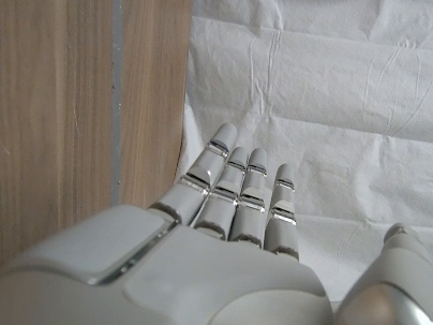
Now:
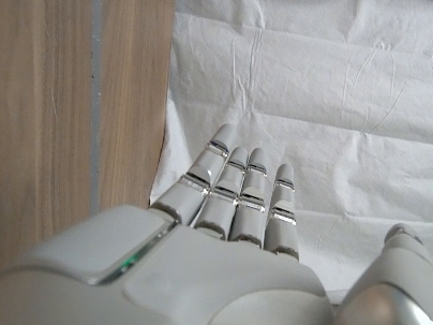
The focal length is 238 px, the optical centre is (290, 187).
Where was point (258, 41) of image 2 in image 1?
[276, 43]
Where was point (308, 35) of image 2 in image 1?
[328, 36]
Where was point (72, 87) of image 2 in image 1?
[93, 99]
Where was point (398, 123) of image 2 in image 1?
[423, 126]
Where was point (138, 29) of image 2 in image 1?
[158, 36]
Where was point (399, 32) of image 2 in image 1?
[425, 29]
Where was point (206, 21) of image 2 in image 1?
[223, 25]
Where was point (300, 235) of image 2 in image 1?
[318, 241]
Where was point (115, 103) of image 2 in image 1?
[135, 113]
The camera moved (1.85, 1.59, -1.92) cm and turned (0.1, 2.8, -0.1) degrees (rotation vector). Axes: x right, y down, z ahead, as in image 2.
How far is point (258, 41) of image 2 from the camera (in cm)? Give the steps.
Same point in image 1: (276, 43)
Lens distortion: small, but non-square pixels can throw off triangulation
Estimated depth ≈ 57.7 cm
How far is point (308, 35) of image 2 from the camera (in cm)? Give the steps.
Same point in image 1: (328, 36)
Lens distortion: small, but non-square pixels can throw off triangulation
Estimated depth ≈ 59.0 cm
